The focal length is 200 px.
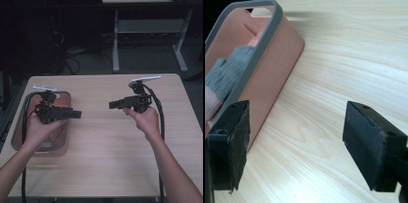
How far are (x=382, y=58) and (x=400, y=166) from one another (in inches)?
8.21

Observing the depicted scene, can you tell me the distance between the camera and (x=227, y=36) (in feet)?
1.33

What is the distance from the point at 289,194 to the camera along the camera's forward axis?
0.26 meters

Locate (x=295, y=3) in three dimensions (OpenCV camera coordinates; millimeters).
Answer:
(-23, -206, 404)

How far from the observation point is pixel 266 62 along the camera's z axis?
284 millimetres

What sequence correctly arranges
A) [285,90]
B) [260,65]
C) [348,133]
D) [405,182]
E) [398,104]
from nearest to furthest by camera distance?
[405,182], [348,133], [398,104], [260,65], [285,90]

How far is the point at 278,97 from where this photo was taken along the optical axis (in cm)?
33.2

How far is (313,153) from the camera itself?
0.856ft

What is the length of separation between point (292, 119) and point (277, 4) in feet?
0.56

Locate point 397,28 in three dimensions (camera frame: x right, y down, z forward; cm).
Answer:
(11.3, -9.2, 26.1)

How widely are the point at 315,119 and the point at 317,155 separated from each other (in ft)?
0.16

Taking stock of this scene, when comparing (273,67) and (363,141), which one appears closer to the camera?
(363,141)

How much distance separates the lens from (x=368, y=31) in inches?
11.10

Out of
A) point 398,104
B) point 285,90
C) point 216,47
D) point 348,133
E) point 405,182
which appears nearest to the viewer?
point 405,182

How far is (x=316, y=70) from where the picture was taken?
0.31 meters

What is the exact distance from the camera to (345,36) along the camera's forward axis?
0.30 meters

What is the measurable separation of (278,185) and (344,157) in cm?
10.4

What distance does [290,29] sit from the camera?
304 millimetres

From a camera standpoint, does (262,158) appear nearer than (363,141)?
No

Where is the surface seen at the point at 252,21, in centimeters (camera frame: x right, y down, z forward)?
(-11.6, -17.2, 40.5)

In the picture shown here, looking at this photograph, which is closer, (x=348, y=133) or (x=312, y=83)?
(x=348, y=133)

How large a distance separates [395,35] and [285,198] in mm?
253
